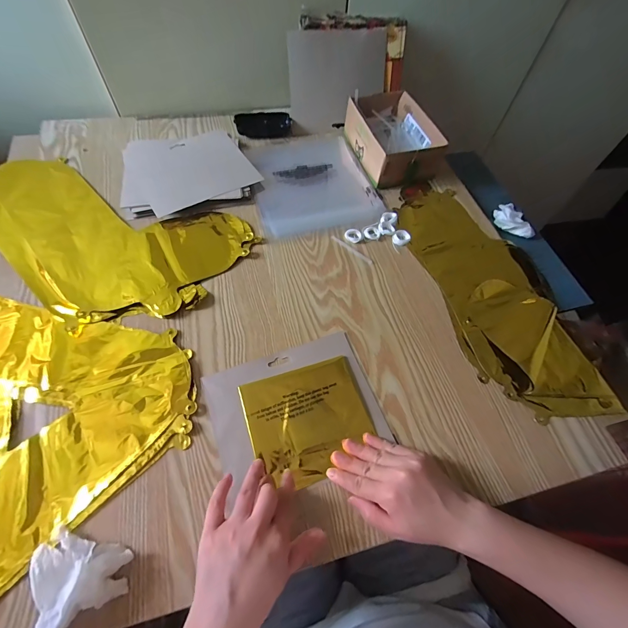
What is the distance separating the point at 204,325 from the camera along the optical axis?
1.495 ft

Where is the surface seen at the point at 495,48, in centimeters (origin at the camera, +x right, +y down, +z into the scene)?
(43.5, -63.6, 79.7)

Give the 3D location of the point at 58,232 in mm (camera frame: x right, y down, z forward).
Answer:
(-399, -127, 519)

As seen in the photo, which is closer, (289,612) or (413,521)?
(413,521)

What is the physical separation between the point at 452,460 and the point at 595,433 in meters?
0.19

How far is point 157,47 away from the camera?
65.7 centimetres

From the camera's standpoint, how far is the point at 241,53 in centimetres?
69.8

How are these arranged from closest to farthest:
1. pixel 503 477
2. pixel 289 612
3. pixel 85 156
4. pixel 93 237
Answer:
pixel 503 477, pixel 289 612, pixel 93 237, pixel 85 156

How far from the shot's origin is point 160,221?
1.802 ft

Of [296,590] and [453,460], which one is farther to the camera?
[296,590]

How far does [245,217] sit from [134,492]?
0.42 metres

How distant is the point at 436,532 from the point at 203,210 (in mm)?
548

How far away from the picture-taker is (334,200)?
23.37 inches

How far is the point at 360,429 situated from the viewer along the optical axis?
1.285ft

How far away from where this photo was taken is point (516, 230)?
599 millimetres

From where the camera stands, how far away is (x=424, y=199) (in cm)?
61.6

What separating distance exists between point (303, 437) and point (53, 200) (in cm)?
56.0

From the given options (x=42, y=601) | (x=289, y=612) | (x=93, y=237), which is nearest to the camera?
(x=42, y=601)

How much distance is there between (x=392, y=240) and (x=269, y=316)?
0.24m

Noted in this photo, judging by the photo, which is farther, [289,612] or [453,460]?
[289,612]

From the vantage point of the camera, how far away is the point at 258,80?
730 millimetres

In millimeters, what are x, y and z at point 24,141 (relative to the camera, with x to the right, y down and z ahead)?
(-550, -328, 631)

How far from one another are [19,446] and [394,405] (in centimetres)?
42.5
